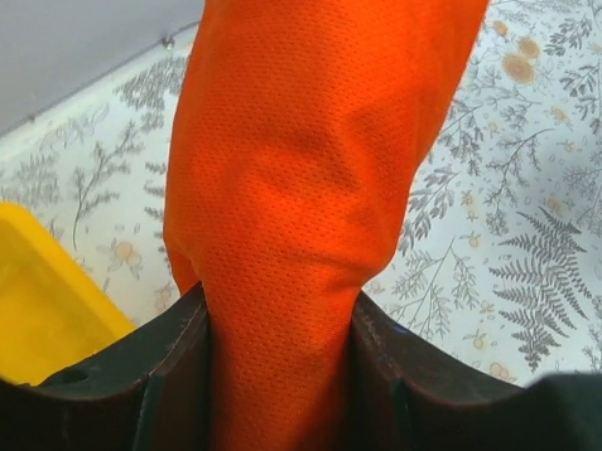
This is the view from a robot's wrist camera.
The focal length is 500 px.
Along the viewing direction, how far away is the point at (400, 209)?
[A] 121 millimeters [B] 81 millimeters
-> [A] 121 millimeters
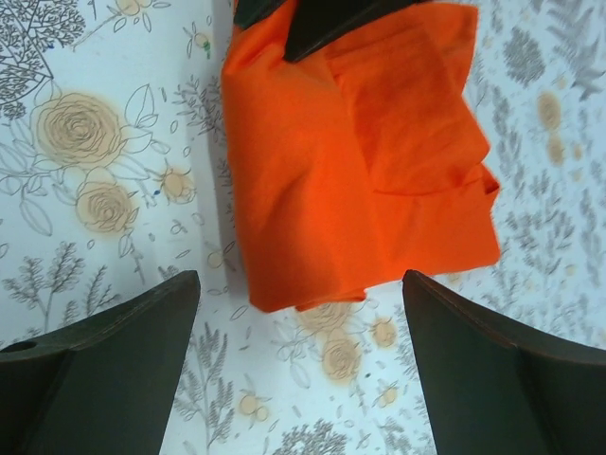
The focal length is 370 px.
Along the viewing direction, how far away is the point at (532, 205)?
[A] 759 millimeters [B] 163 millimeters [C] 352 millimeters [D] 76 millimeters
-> [C] 352 millimeters
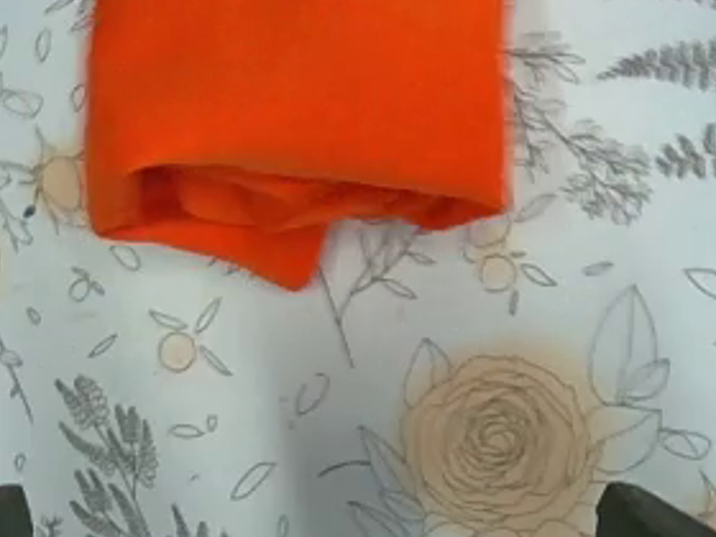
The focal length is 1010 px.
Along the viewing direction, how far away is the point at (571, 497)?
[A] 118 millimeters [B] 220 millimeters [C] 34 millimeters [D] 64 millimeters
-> [B] 220 millimeters
